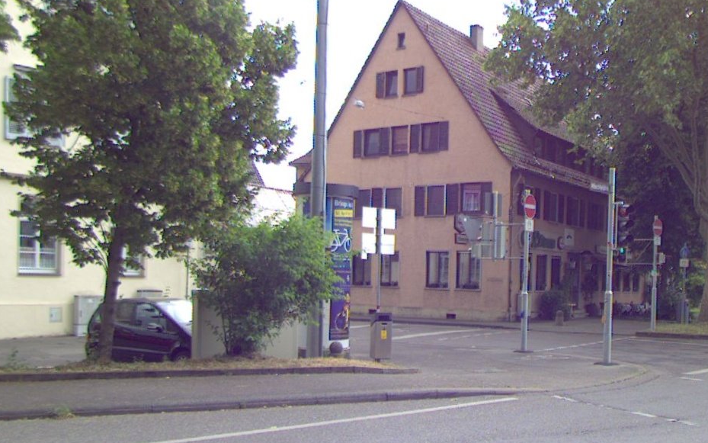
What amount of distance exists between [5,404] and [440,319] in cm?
2355

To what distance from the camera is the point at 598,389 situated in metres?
10.8

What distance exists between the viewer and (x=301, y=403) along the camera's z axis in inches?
358

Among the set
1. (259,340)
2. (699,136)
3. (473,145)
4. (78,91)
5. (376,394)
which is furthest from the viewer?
(473,145)

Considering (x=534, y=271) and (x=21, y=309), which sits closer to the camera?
(x=21, y=309)

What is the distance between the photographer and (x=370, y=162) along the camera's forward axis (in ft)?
121

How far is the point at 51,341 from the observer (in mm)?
21314

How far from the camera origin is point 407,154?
116 ft

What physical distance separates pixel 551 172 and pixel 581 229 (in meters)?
5.56

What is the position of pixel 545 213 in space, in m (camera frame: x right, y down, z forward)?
(9.17, -0.38, 35.29)

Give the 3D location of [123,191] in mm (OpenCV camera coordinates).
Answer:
(-3535, -421, 12168)

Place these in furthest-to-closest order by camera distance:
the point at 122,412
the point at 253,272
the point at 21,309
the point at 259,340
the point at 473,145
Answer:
the point at 473,145 > the point at 21,309 > the point at 259,340 > the point at 253,272 > the point at 122,412

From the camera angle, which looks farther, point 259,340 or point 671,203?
point 671,203

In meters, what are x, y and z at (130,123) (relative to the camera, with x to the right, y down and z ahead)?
(-3.40, -1.41, 12.16)

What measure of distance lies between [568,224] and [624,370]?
24958 mm

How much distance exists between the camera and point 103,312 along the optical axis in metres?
12.0

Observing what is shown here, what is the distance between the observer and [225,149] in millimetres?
11188

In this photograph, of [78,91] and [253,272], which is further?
[253,272]

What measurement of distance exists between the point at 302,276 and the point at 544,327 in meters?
16.1

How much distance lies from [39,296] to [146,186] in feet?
45.2

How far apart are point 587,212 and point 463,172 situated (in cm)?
964

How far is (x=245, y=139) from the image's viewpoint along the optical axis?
1194 cm

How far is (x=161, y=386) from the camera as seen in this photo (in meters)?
9.44
